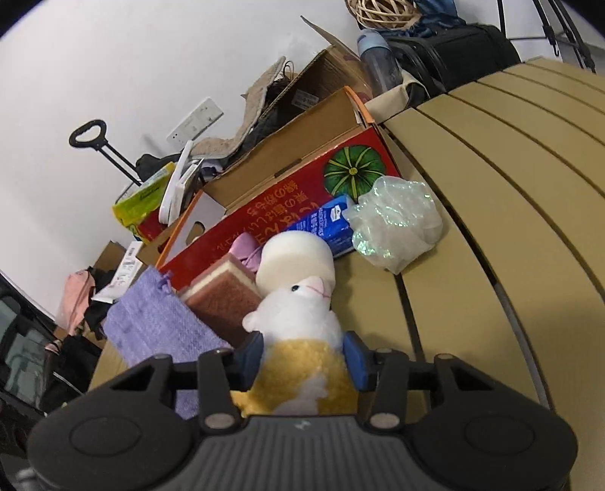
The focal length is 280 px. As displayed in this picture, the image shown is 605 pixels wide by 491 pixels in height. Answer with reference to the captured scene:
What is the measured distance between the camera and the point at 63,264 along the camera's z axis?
144.6cm

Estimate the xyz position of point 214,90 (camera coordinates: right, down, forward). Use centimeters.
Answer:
(-32.2, -65.8, 82.1)

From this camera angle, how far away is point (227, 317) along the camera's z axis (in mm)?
219

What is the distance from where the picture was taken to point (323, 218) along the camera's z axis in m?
0.24

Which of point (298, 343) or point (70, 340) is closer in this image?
point (298, 343)

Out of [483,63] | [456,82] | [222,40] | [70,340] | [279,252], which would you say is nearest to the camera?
[279,252]

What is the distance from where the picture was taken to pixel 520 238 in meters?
0.14

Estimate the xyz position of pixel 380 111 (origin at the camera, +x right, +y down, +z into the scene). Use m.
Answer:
(0.129, -0.271, 0.403)

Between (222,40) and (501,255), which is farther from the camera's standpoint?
(222,40)

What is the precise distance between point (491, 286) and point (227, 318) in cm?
19.2

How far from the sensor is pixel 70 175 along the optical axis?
3.320 feet

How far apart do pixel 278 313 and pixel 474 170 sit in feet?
0.67

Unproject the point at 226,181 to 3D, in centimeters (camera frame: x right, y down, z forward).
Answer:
(-14.1, -16.9, 48.3)

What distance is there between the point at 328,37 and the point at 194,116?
2.077 ft

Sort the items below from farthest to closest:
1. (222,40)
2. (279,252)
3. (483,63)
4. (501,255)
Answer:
(222,40) → (483,63) → (279,252) → (501,255)

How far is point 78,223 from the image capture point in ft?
4.05

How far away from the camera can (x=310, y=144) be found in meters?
0.43

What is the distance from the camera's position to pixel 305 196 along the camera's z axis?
258 mm

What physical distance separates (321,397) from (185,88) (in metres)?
1.10

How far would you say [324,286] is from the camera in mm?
190

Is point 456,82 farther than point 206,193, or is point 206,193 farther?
point 206,193

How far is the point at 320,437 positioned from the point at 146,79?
120.4cm

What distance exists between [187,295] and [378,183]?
0.554 ft
